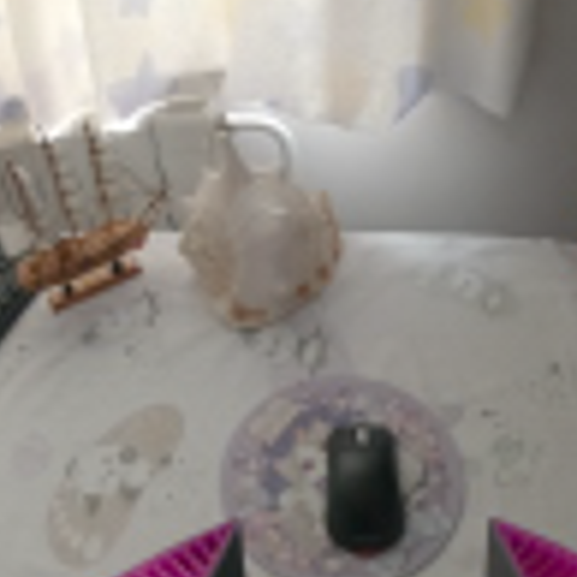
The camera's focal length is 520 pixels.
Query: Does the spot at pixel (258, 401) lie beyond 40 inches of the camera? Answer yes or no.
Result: no
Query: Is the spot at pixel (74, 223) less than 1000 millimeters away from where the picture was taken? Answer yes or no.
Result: yes
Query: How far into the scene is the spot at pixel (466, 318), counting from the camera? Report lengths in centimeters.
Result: 58.7 centimeters
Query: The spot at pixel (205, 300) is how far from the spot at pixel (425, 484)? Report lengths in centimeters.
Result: 34.0 centimeters
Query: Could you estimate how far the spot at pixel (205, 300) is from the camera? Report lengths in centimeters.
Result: 63.3 centimeters
